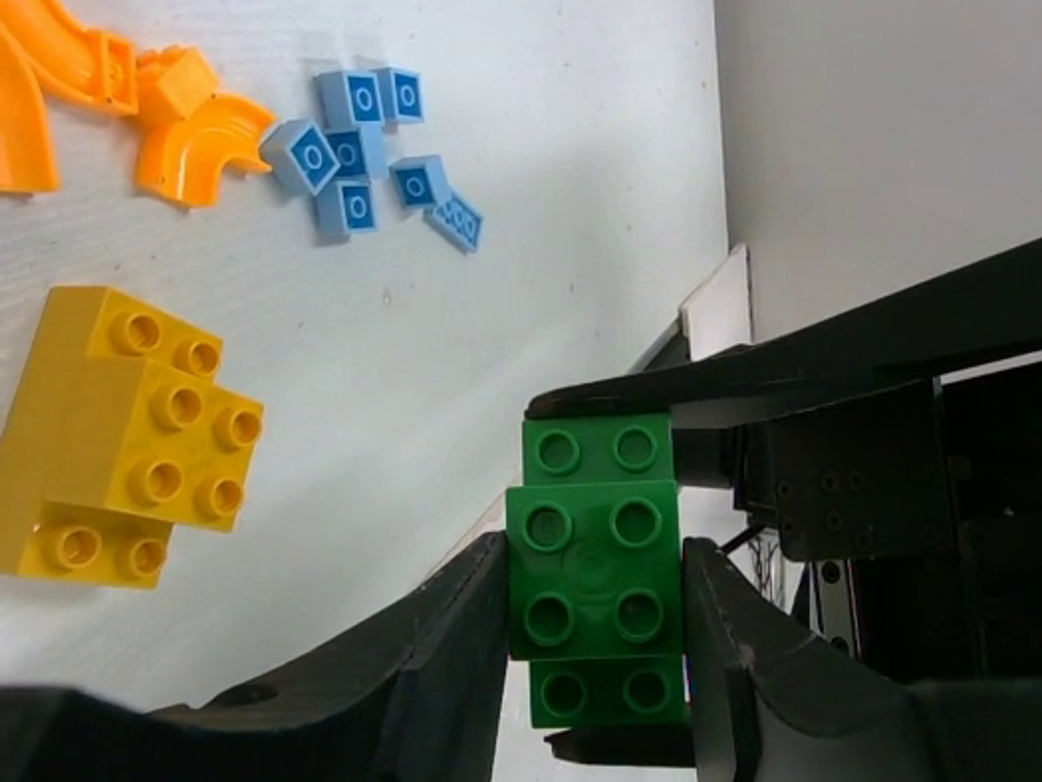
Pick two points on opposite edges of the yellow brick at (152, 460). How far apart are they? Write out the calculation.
Real size ≈ 3.0 cm
Edges: (139, 514), (174, 372)
Apparent size = √((174 - 139)² + (514 - 372)²) = 146 px
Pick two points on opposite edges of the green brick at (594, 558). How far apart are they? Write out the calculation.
Real size ≈ 3.2 cm
Edges: (592, 485), (597, 657)
Apparent size = √((597 - 592)² + (657 - 485)²) = 172 px
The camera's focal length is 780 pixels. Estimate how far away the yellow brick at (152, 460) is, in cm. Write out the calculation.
Distance = focal length × real size / apparent size = 780 × 3.0 / 146 = 16.0 cm
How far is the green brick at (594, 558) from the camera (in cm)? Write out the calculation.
Distance = focal length × real size / apparent size = 780 × 3.2 / 172 = 14.5 cm
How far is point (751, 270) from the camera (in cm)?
74.1
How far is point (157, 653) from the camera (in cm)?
20.4
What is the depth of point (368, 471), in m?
0.276
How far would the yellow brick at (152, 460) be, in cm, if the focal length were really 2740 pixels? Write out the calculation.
Distance = focal length × real size / apparent size = 2740 × 3.0 / 146 = 56.3 cm
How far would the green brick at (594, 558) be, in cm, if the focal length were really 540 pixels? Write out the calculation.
Distance = focal length × real size / apparent size = 540 × 3.2 / 172 = 10.0 cm
